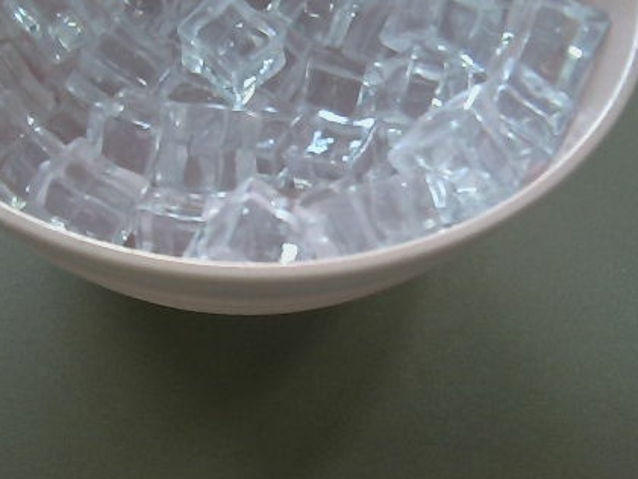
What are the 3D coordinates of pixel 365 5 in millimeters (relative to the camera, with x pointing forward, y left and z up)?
(227, -15, 74)

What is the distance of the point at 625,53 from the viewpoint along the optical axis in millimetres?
187

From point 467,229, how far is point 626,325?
0.140 m

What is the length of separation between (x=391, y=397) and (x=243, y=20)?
133 millimetres

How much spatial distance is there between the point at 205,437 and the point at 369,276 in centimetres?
10.6

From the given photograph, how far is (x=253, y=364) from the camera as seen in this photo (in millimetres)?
237

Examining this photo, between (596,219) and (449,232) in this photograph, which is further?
(596,219)

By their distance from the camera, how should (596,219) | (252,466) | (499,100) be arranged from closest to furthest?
(499,100) → (252,466) → (596,219)

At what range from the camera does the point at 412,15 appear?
0.731ft

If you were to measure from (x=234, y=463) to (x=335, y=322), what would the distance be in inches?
2.31

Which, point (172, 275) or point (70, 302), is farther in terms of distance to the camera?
point (70, 302)

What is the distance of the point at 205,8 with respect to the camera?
22.8 centimetres

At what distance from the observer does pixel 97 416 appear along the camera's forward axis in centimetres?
22.5

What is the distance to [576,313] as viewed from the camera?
0.256 meters

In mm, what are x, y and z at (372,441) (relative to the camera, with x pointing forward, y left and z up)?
(230, -17, -66)

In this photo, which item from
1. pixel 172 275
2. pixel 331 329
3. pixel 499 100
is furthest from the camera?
pixel 331 329

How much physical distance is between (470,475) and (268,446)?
2.58 inches

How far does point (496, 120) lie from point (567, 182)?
9.9 centimetres

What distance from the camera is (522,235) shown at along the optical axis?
267 millimetres

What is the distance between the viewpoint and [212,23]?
8.88 inches

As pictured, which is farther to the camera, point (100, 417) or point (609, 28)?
point (100, 417)

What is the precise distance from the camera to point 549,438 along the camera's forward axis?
9.28 inches

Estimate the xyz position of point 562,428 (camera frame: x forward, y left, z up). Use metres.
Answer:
(0.238, -0.081, -0.063)
